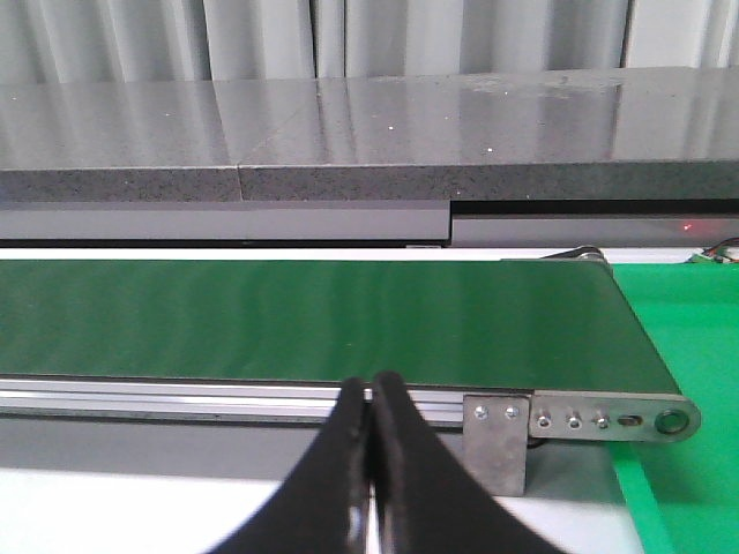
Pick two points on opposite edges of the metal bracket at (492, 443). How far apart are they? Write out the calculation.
Real size ≈ 3.3 cm
Endpoints: (462, 442), (526, 446)
Size in the image = √((526 - 462)² + (446 - 442)²) = 64 px
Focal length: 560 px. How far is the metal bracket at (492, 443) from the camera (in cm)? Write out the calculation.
Depth = focal length × real size / size in the image = 560 × 3.3 / 64 = 28.9 cm
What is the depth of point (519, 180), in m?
0.552
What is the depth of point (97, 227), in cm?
64.0
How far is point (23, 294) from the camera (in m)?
0.411
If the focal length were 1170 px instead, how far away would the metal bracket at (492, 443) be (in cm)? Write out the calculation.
Depth = focal length × real size / size in the image = 1170 × 3.3 / 64 = 60.3 cm
